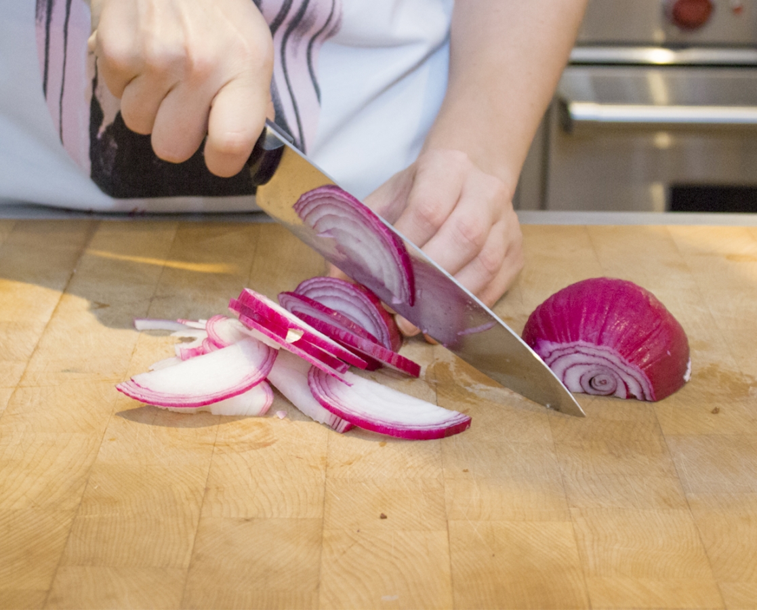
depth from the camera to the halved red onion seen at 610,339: 0.58 m
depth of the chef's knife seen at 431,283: 0.59 m
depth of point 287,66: 0.73 m
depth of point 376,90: 0.75 m
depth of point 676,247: 0.71 m
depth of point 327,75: 0.74 m
